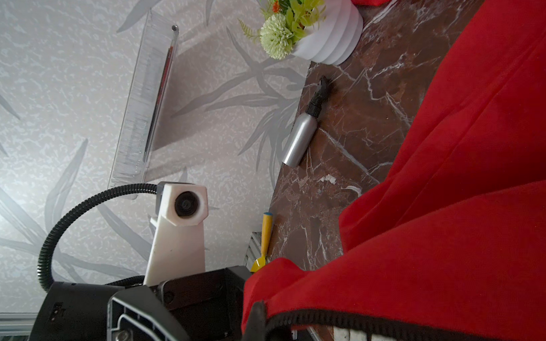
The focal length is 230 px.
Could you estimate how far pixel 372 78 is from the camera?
0.39 meters

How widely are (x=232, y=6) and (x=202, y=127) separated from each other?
290 millimetres

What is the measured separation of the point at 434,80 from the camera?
275 millimetres

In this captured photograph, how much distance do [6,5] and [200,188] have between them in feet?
1.99

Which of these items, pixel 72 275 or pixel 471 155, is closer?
pixel 471 155

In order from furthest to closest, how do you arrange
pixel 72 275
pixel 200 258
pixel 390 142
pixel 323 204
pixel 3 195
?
pixel 72 275, pixel 3 195, pixel 323 204, pixel 390 142, pixel 200 258

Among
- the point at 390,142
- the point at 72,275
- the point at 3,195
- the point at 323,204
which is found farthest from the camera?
the point at 72,275

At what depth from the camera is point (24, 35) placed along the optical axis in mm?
450

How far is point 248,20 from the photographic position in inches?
23.62

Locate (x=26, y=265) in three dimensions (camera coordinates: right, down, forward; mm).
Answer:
(-601, 216, 512)

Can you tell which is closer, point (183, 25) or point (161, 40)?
point (161, 40)

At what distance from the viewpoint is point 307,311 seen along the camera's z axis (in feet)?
0.23

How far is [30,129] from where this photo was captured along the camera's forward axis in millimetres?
476

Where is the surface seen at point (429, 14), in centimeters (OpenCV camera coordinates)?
(20.9, -19.6, 32.4)

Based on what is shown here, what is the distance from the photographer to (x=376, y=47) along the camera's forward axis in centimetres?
39.9

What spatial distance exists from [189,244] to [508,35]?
334 millimetres

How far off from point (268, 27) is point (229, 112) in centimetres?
26.1

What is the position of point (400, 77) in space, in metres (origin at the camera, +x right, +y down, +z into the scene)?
(0.183, -0.126, 0.341)

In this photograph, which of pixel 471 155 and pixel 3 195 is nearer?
pixel 471 155

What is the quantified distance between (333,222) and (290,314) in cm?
34.3

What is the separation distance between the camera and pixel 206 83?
0.59 metres

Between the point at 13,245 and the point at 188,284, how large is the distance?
0.66 m

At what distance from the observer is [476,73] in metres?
0.23
